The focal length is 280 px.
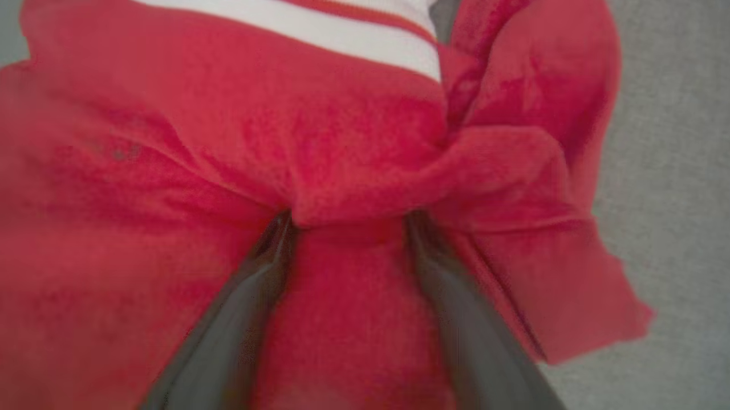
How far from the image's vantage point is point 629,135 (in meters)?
0.096

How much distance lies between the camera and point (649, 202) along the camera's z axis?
0.322ft

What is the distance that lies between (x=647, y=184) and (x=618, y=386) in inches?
3.44

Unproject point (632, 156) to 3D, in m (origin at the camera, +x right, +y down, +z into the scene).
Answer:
(0.099, -0.015, 0.096)

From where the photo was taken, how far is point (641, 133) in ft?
0.312

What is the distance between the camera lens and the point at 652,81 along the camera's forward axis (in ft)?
0.303

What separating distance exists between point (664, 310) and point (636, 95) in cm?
8.6

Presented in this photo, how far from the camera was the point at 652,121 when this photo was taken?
0.094 metres

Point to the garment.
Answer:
(353, 148)

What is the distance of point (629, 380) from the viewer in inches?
4.33

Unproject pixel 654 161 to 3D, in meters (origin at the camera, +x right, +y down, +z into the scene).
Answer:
(0.107, -0.013, 0.096)

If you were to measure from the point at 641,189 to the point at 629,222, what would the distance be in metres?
0.013

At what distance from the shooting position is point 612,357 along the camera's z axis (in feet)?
0.354

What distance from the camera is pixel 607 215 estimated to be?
0.328ft

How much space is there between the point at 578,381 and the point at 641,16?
143 millimetres
